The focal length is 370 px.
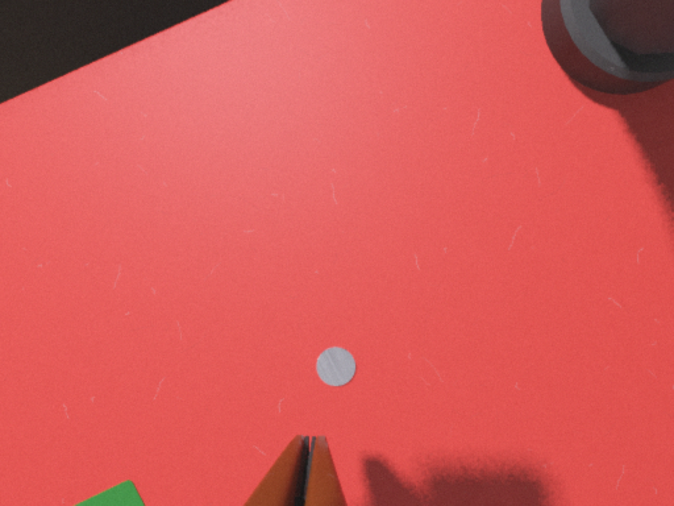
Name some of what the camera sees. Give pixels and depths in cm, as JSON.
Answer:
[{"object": "coin", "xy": [336, 366], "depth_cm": 20.9}]

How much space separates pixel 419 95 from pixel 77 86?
18.9cm

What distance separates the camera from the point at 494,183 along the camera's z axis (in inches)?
8.09

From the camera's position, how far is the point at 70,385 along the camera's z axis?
212mm

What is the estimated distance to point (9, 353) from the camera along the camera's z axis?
0.695 ft

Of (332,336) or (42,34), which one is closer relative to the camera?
(332,336)

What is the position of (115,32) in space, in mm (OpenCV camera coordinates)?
(-357, -355, 597)

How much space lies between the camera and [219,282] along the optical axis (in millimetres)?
209

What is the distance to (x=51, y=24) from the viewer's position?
1.754ft

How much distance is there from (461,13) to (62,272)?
263 mm

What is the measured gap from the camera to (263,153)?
0.675ft

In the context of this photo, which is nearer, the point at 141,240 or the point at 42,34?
the point at 141,240

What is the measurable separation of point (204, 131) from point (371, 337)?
0.148 metres

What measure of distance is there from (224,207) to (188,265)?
0.038 m

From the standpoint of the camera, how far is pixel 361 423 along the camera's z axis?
0.696ft

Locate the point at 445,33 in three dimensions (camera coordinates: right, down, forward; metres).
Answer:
(0.059, -0.119, 0.202)

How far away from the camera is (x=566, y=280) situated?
207mm
